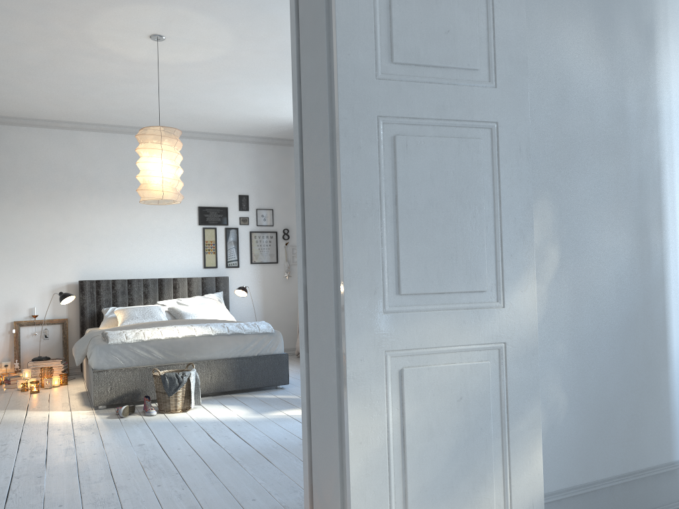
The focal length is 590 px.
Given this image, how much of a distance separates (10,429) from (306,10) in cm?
367

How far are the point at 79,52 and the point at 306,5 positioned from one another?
3354mm

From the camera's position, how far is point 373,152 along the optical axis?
1.79m

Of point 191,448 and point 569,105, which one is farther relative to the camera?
point 191,448

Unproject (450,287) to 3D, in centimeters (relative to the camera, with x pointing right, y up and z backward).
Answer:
(35, -7, -185)

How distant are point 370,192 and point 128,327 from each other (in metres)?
4.34

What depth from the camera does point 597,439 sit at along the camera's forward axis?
2287 mm

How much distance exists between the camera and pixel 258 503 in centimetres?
262

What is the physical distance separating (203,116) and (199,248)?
5.28 feet

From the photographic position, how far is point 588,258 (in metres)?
2.30

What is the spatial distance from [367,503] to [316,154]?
1.10 meters

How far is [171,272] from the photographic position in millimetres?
7061

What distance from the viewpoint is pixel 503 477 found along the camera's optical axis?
6.22 feet

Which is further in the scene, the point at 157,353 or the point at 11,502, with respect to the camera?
the point at 157,353

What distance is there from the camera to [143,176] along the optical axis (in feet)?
13.7

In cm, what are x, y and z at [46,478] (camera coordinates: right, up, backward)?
(-152, -111, -305)

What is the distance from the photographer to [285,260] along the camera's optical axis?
7.70m

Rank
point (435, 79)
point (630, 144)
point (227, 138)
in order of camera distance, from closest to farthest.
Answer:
point (435, 79) < point (630, 144) < point (227, 138)

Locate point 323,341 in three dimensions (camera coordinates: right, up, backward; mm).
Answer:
(-50, -246, -1894)

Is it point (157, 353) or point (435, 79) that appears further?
point (157, 353)

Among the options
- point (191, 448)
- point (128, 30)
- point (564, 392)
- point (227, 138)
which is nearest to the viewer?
point (564, 392)

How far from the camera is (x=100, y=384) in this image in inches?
183

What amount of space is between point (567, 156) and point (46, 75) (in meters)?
4.61
